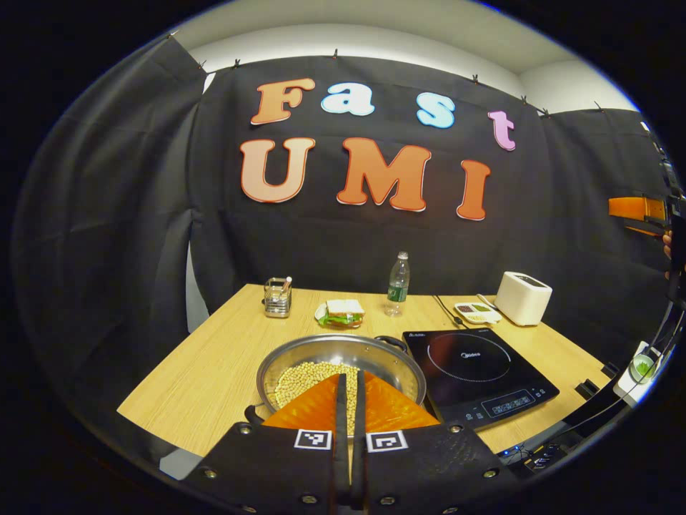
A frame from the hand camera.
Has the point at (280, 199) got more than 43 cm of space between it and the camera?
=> yes
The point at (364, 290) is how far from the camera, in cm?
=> 100.2 cm
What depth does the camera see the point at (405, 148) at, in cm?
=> 79.7 cm
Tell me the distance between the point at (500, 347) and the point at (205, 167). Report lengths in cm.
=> 129.1 cm
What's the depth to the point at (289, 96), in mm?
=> 726 mm
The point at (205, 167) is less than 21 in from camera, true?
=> no
